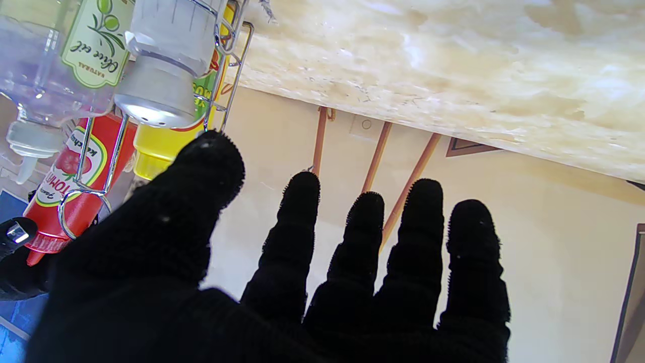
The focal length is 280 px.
<question>the depth at pixel (562, 262)?
Options: 32.4 cm | 15.5 cm</question>
<answer>32.4 cm</answer>
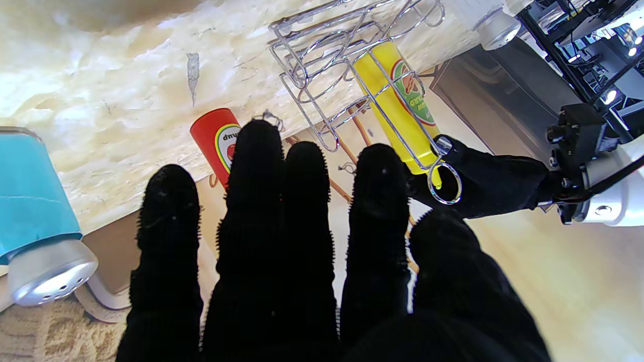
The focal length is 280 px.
<question>the depth at pixel (124, 312)?
Options: 33.4 cm | 55.7 cm | 93.1 cm | 155.4 cm</question>
<answer>33.4 cm</answer>
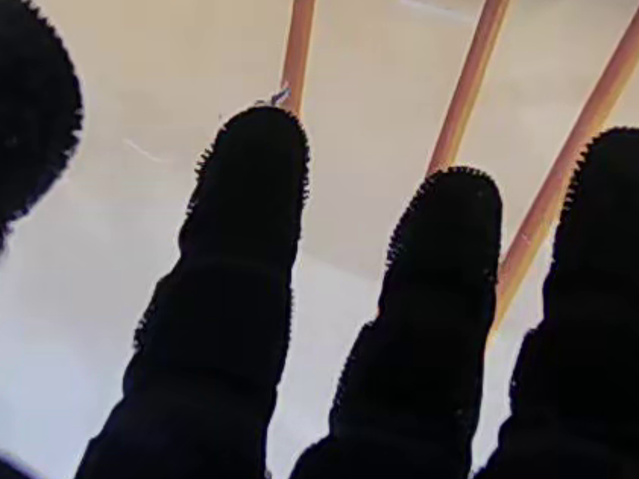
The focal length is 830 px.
<question>the depth at pixel (29, 313)?
Options: 21.0 cm | 43.6 cm</question>
<answer>43.6 cm</answer>
